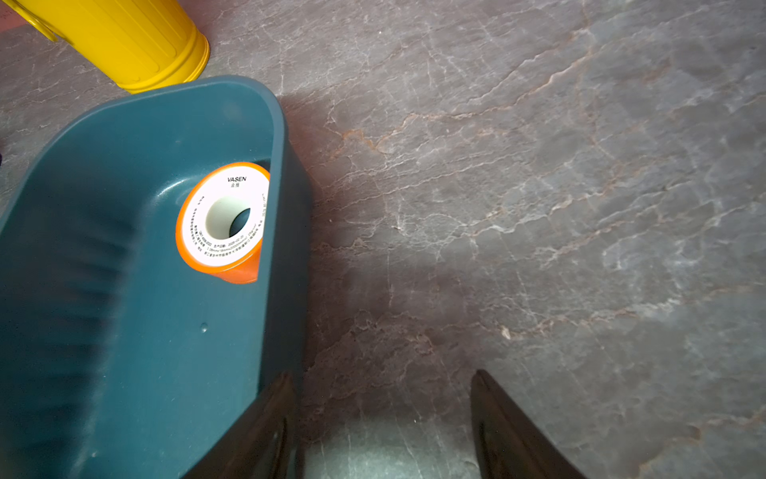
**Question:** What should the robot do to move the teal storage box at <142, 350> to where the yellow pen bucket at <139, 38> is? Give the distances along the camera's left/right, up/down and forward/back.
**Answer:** left 0.044 m, up 0.219 m, forward 0.048 m

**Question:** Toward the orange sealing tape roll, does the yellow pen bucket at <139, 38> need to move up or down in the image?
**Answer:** down

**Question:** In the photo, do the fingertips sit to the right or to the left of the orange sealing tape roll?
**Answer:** right

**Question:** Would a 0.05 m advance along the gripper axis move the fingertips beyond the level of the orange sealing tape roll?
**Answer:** no

